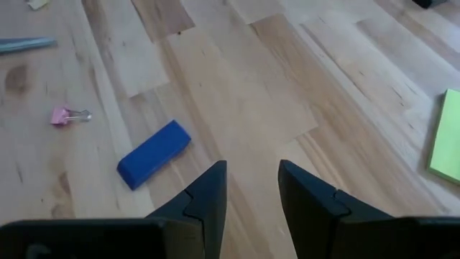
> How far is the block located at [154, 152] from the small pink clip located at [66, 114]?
75 mm
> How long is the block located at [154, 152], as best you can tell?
50 mm
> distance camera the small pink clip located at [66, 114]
168 mm
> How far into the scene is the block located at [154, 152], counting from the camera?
153 mm
